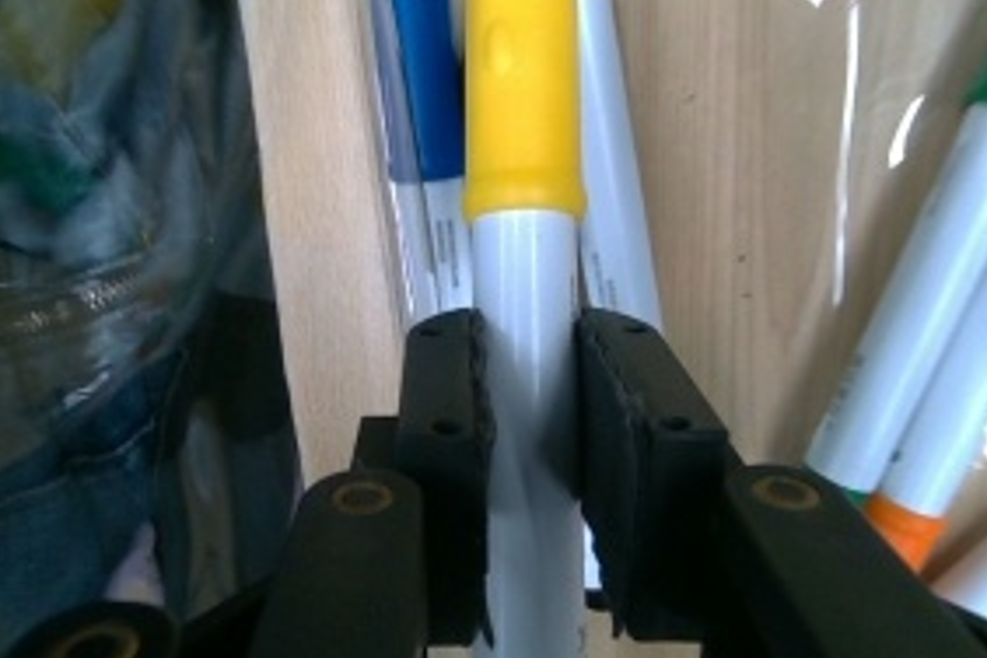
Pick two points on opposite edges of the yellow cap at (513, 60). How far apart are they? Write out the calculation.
Actual size ≈ 1.6 cm
Edge pixels: (466, 61), (575, 59)
Apparent size = √((575 - 466)² + (61 - 59)²) = 109 px
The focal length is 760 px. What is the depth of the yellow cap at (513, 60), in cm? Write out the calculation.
Depth = focal length × actual size / apparent size = 760 × 1.6 / 109 = 11.2 cm
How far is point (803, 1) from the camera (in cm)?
15.2
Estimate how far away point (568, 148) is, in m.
0.112
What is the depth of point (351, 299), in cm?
18.6
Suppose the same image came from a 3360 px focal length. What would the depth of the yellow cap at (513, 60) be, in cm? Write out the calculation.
Depth = focal length × actual size / apparent size = 3360 × 1.6 / 109 = 49.3 cm
